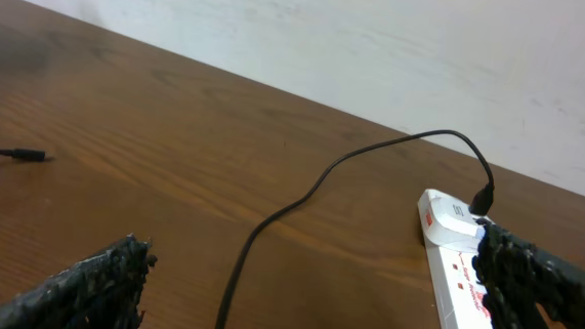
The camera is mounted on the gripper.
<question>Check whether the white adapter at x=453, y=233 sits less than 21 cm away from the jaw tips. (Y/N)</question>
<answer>N.</answer>
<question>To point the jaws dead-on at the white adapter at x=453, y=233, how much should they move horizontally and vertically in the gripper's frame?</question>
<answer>Right 14.6 cm, down 14.4 cm.</answer>
